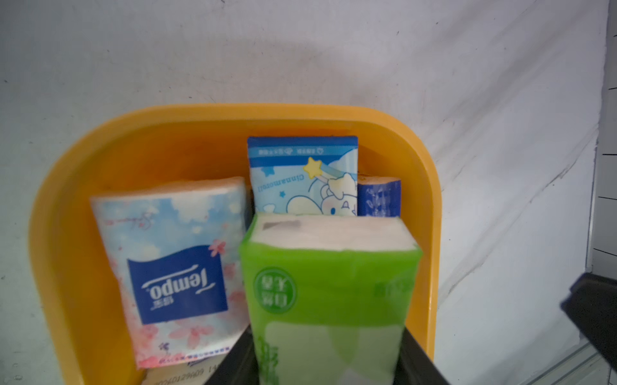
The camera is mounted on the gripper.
Is the point at (370, 354) less than 100 mm out from the lens?
1. Yes
2. No
1
Of the point at (560, 30) and the point at (188, 301), is the latter farther from the camera?
1. Yes
2. No
2
Can you tell how far the point at (344, 31) is from the camera?
1. 206 mm
2. 139 mm
2
please estimate depth for the point at (74, 26)
1. 74 mm
2. 104 mm
2
I need the actual distance from the point at (188, 301) to the point at (74, 26), not the on-screen one.
1. 63 mm
2. 135 mm
3. 14 mm
4. 29 mm
2
So how far is the point at (538, 156) from the point at (370, 354)?
1. 262 mm
2. 149 mm
3. 461 mm
4. 85 mm
1
Estimate how far from the lens the point at (538, 156) is.
1. 212 mm
2. 304 mm
3. 148 mm
4. 103 mm
1
